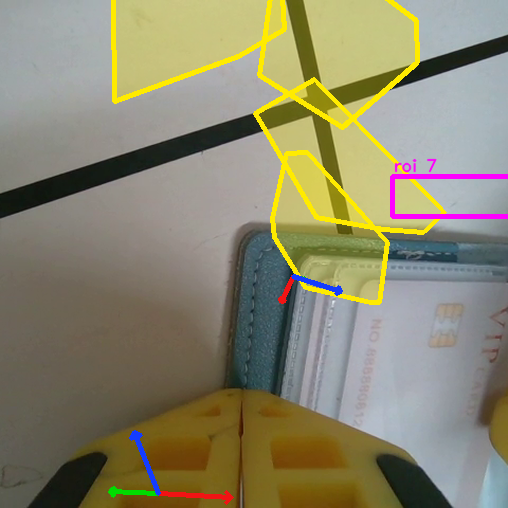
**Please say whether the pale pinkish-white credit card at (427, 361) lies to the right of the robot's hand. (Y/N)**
Y

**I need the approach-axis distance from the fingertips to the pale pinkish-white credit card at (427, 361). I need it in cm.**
roughly 1.2 cm

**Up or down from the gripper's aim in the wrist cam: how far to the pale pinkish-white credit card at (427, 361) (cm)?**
up 0.4 cm

